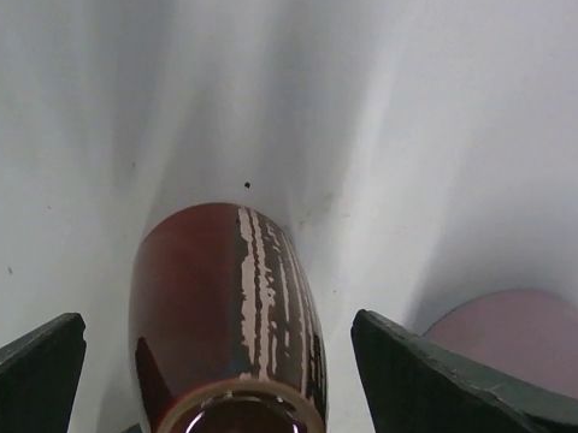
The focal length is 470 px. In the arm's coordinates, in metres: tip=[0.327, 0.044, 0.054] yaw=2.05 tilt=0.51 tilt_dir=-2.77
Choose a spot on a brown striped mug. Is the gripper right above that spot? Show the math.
Brown striped mug: at (228, 353)
Where the gripper would land: (217, 319)
Offset right in the picture ≈ 0.001 m
Offset up in the picture ≈ 0.011 m (measured parallel to the ground, though from here the point appears below the landing spot)
Picture right, in the arm's axes = (cos(yaw), sin(yaw)) = (cos(2.05), sin(2.05)) = (-0.461, 0.887)
Picture up, in the arm's axes = (-sin(yaw), cos(yaw)) = (-0.887, -0.461)
Move = offset right · picture right + offset up · picture up = 0.001 · (-0.461, 0.887) + 0.011 · (-0.887, -0.461) = (-0.010, -0.004) m
Goal = tip + move = (0.327, 0.044) + (-0.010, -0.004) = (0.317, 0.040) m
Length of the move = √((-0.010)² + (-0.004)²) = 0.011 m
Lined up (within 0.02 m)? 0.011 < 0.02, so yes
